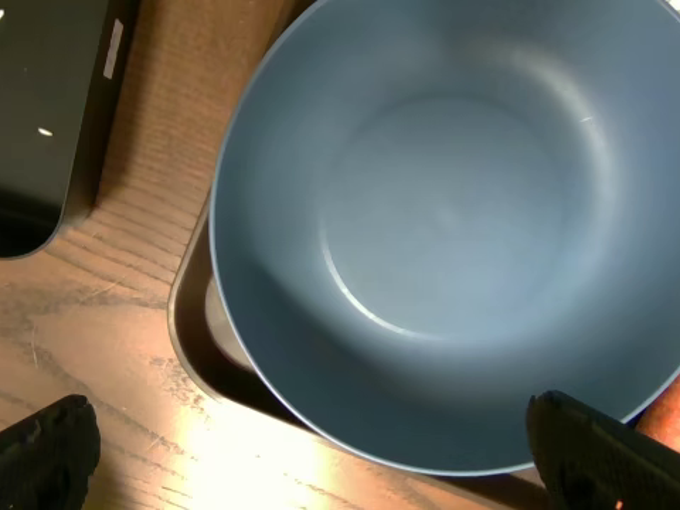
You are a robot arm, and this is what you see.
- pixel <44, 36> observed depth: 193 mm
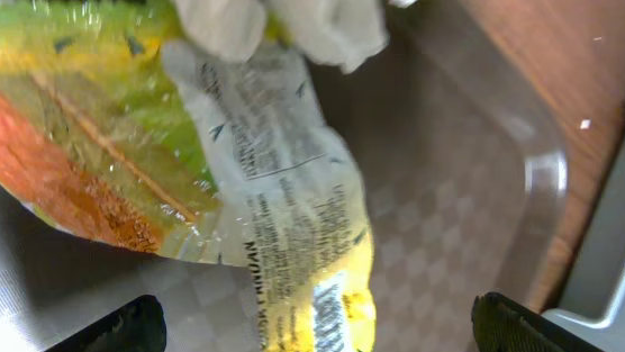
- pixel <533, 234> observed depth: 214 mm
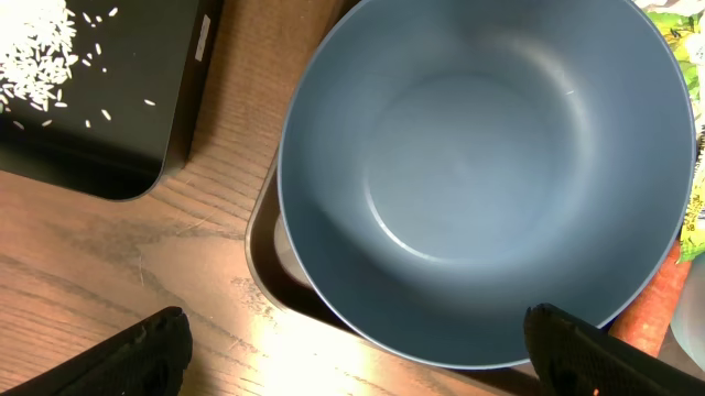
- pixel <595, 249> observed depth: 200 mm
